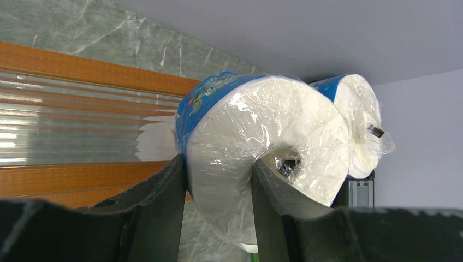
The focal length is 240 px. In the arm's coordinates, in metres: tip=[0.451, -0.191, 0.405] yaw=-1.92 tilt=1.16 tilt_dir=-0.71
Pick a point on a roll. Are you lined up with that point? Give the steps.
Roll: pixel (249, 117)
Where the gripper would land if lowered straight down: (221, 160)
Offset right in the picture ≈ -0.003 m
Offset up in the picture ≈ 0.022 m
Picture right, in the arm's axes = (cos(yaw), sin(yaw)) = (cos(-1.92), sin(-1.92)) = (-0.342, -0.940)
Picture up, in the arm's axes = (-sin(yaw), cos(yaw)) = (0.940, -0.342)
Move = offset right × picture right + offset up × picture up = -0.003 × (-0.342, -0.940) + 0.022 × (0.940, -0.342) = (0.022, -0.005) m
New position = tip + move = (0.451, -0.191) + (0.022, -0.005) = (0.473, -0.196) m
Distance to move = √(0.022² + (-0.005)²) = 0.023 m
Lined up (within 0.02 m)? 0.023 ≥ 0.02, so no
